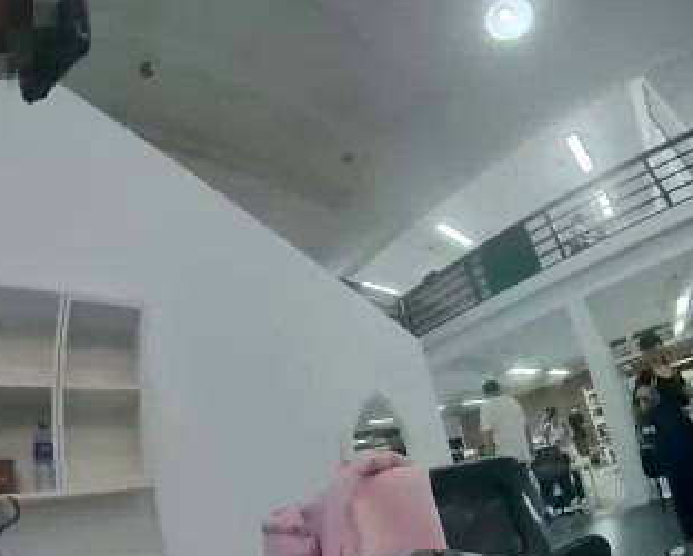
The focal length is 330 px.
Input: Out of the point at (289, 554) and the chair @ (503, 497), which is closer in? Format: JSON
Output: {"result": "point at (289, 554)"}
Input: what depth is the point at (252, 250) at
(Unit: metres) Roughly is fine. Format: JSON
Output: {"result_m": 2.1}
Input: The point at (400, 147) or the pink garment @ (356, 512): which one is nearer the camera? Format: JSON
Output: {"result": "pink garment @ (356, 512)"}
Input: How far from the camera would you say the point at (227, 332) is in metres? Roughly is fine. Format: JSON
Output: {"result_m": 1.7}
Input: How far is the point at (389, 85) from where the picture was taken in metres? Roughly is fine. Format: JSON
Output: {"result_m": 4.9}
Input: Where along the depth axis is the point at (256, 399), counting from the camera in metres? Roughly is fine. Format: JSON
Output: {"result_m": 1.6}
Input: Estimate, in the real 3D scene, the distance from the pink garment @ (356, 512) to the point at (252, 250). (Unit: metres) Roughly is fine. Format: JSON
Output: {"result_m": 1.9}
